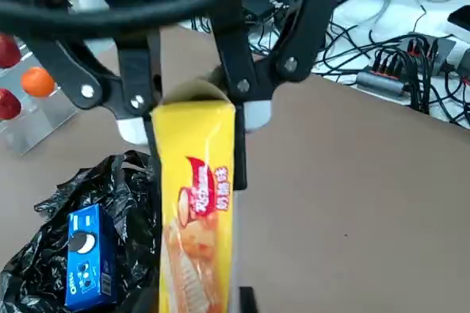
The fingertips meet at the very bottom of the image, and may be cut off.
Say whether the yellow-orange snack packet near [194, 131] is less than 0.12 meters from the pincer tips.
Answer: yes
